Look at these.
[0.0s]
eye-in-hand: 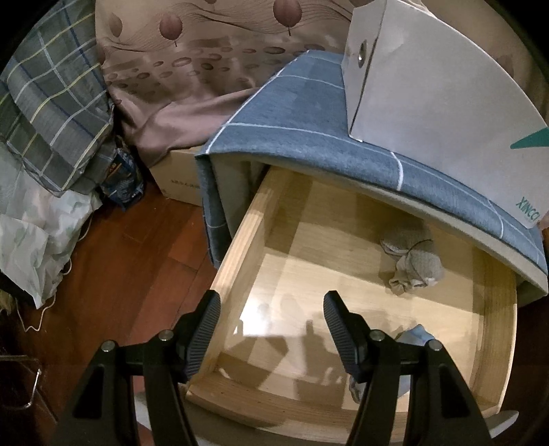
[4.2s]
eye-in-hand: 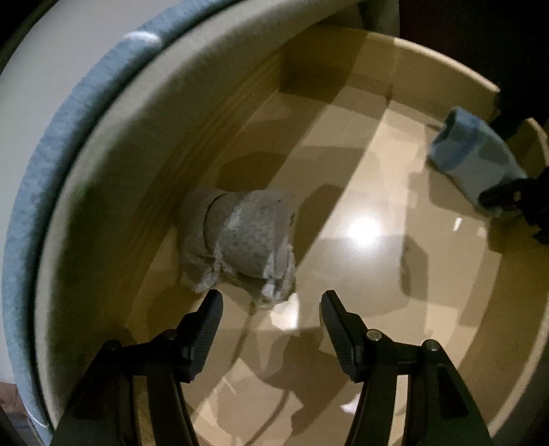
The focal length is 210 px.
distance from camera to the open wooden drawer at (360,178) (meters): 0.148
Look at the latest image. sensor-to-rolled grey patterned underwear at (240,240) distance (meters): 0.113
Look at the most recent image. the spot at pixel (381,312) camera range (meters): 0.120
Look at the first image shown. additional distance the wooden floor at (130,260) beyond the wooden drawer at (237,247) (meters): 0.389
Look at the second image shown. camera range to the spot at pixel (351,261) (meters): 0.135
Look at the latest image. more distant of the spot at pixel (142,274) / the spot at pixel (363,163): spot at pixel (142,274)
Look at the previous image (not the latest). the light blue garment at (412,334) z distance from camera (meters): 0.166
